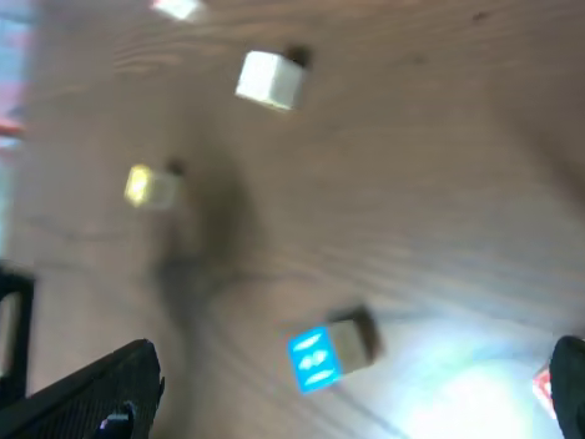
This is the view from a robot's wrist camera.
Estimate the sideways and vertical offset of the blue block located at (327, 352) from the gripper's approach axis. 13 millimeters to the left / 87 millimeters down
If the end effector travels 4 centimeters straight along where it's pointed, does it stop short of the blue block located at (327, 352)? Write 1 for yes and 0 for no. 1
